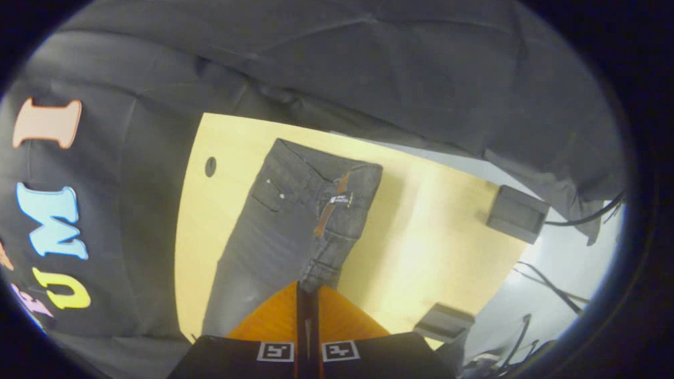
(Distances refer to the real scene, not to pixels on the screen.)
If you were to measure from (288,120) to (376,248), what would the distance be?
3.034 ft

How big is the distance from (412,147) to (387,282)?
0.82 metres

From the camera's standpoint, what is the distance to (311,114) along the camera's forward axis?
1.01 metres

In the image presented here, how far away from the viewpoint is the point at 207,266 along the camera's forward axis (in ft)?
1.44

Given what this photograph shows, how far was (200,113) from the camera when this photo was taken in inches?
22.14

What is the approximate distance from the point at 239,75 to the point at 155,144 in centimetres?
39.5

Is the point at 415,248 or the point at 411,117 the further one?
the point at 411,117

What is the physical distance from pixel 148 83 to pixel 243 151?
420 mm

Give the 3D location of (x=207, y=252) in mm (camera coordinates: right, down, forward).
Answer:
(-316, 179, 440)

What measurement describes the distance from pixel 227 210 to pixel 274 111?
0.69 meters

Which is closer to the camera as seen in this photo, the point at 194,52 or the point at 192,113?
the point at 194,52

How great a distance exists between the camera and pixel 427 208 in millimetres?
260

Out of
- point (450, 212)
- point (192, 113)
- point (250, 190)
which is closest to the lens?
point (450, 212)

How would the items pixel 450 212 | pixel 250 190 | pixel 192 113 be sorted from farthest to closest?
pixel 192 113 → pixel 250 190 → pixel 450 212

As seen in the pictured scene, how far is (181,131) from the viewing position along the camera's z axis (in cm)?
53.1

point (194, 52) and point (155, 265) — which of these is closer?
point (194, 52)

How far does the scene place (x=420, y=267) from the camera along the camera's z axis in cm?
25.9

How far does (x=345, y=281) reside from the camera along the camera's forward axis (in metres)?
0.30

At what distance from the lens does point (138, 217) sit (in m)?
0.47

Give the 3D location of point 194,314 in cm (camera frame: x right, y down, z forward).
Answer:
(-46.4, 49.0, 49.2)

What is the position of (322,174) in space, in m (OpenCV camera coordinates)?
(-0.020, -0.024, 0.306)

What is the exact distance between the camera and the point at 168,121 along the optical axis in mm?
481

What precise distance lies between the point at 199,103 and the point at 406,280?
2.493 ft
